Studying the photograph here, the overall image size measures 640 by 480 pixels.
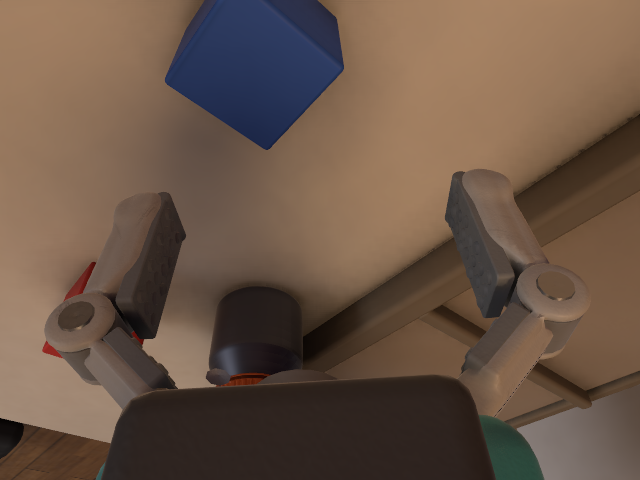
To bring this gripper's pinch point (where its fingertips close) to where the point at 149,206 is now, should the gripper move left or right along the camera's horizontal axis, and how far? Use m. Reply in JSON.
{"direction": "left", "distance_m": 0.039}

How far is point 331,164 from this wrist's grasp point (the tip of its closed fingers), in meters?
0.15

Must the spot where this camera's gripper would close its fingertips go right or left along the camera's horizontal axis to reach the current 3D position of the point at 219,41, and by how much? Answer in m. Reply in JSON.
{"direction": "left", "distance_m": 0.034}

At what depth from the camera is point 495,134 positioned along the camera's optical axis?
0.837 feet

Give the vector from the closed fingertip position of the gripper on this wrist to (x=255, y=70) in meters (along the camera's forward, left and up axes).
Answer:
(0.053, 0.022, 0.054)

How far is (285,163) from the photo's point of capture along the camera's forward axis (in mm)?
265

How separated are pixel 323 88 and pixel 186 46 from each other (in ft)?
0.17

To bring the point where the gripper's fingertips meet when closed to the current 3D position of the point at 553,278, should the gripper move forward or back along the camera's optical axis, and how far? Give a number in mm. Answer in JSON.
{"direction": "back", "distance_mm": 33}

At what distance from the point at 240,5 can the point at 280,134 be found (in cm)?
5.2

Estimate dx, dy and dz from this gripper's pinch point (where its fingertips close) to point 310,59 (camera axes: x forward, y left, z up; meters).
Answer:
(0.050, 0.002, 0.057)

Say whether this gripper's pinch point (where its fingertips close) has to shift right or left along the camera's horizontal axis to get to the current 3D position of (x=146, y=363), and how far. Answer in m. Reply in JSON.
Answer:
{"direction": "left", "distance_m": 0.029}

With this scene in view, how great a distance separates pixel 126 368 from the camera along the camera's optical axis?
8.1 cm

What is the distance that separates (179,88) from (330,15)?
0.246 feet

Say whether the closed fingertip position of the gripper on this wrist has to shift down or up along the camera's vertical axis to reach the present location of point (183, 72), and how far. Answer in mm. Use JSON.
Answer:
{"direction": "up", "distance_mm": 53}

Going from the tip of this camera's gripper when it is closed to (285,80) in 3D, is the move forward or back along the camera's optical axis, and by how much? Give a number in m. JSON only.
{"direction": "forward", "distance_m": 0.056}

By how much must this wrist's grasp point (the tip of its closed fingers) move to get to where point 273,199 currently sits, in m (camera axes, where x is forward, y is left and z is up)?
(0.165, 0.027, 0.015)

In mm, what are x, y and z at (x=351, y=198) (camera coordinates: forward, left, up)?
(286, -20, 26)

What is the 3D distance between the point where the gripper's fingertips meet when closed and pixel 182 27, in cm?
13.8

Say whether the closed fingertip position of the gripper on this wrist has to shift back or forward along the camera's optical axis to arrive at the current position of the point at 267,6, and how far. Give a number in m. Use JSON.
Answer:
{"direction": "forward", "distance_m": 0.037}

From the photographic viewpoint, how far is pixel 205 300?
357 millimetres
